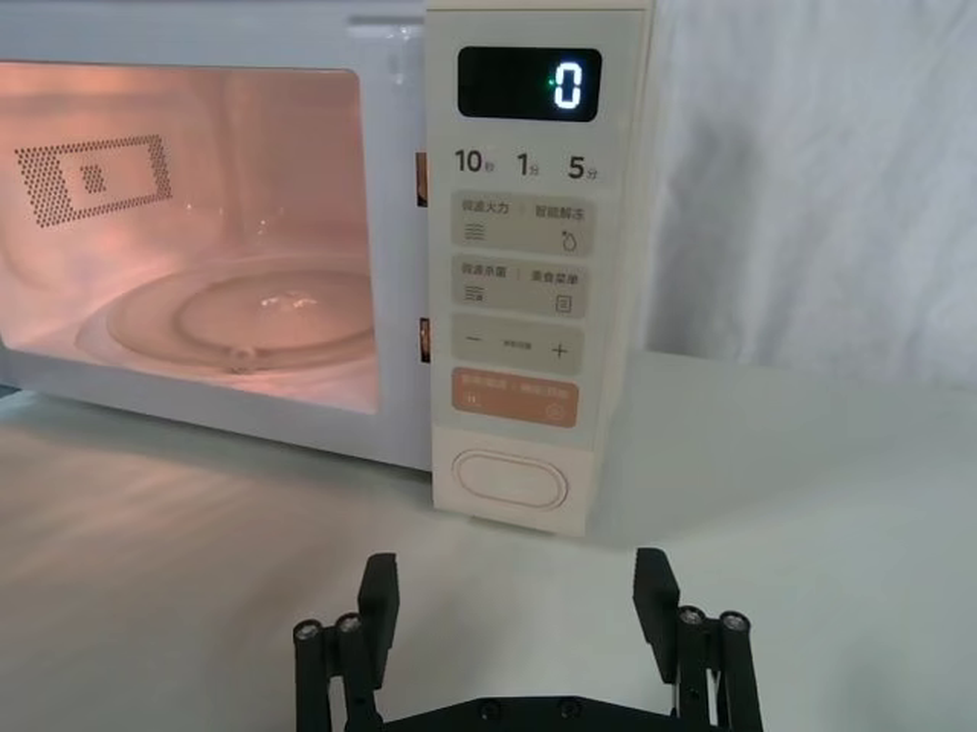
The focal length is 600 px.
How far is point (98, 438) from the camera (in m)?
0.386
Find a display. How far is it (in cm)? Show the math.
Pixel: (504, 83)
Opposite edges: (459, 81), (599, 85)
Size in the image = √((599 − 459)² + (85 − 81)²) = 140 px
Real size ≈ 5.2 cm
Depth = focal length × real size / size in the image = 600 × 5.2 / 140 = 22.3 cm
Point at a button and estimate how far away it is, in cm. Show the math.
Pixel: (496, 476)
Opposite edges: (452, 467), (567, 490)
Size in the image = √((567 − 452)² + (490 − 467)²) = 117 px
Real size ≈ 5.8 cm
Depth = focal length × real size / size in the image = 600 × 5.8 / 117 = 29.7 cm
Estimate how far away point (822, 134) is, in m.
0.506
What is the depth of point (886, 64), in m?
0.475
